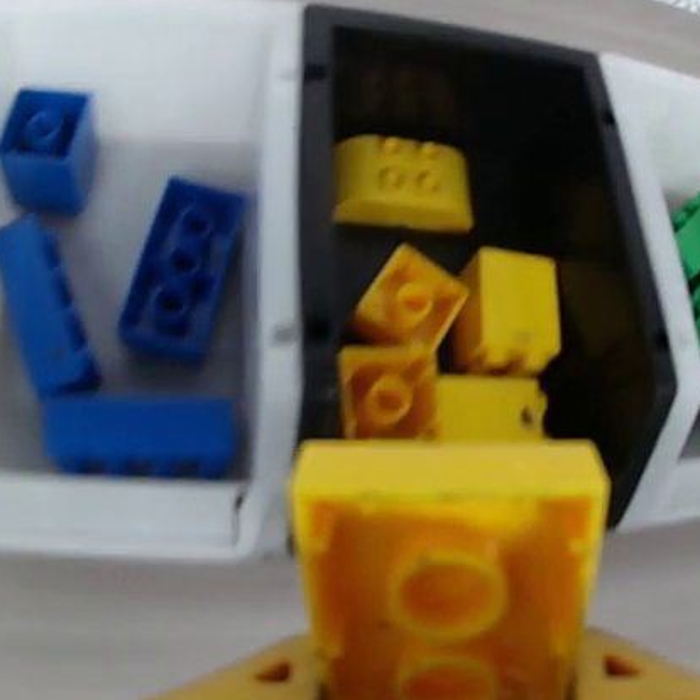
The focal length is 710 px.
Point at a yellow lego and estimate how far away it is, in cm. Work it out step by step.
Pixel: (396, 181)
Endpoints: (400, 226), (408, 140)
Size in pixels = sqrt((408 - 400)^2 + (226 - 140)^2) = 86 px
Actual size: about 3.7 cm
Distance = focal length * actual size / size in pixels = 710 * 3.7 / 86 = 30.5 cm
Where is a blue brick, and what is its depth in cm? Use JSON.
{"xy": [39, 303], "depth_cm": 20.7}
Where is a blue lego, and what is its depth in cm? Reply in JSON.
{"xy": [114, 435], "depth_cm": 20.1}
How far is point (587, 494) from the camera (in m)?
0.065
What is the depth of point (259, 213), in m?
0.203
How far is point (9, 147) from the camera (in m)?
0.218
